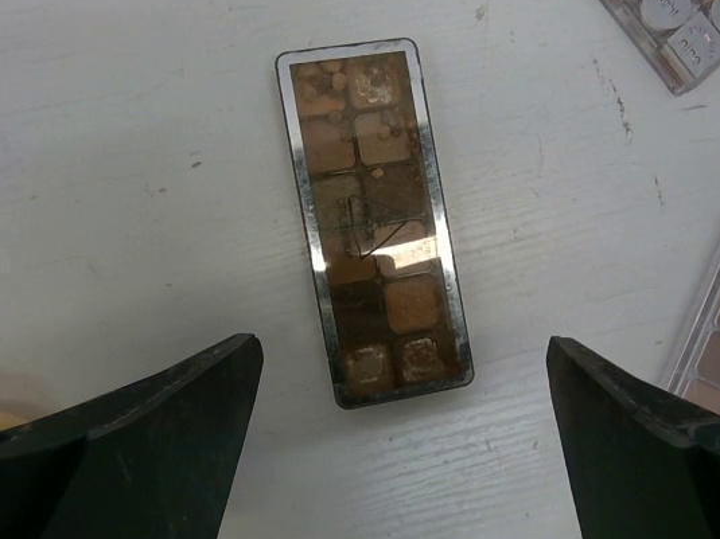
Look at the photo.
Q: For someone opposite the camera, to bring the grey palette near (693, 8) closer to the brown eyeshadow palette near (374, 222), should I say move it to your right or left?
A: Right.
Q: If the camera were pointing due south, would the brown eyeshadow palette near (374, 222) be east or west of the grey palette near (693, 8)?
A: East.
